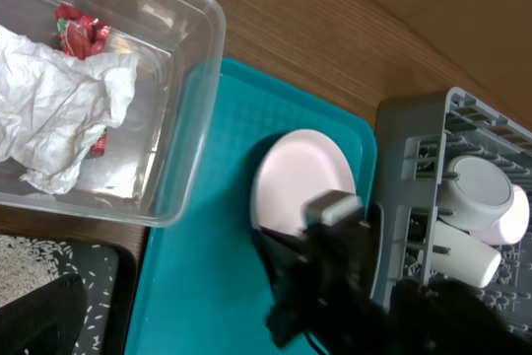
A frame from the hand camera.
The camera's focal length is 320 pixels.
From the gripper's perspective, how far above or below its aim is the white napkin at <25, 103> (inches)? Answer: I'd say 0.7 inches up.
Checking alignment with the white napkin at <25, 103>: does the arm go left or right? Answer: Left, that's it.
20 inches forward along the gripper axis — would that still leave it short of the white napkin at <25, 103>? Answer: no
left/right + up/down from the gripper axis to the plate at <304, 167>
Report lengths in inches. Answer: Move the gripper 3.4 inches right and 3.9 inches down.
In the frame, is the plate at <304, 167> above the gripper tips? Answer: Yes.
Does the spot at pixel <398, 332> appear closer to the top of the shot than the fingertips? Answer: No.
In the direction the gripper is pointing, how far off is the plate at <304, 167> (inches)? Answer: Still 12.3 inches.
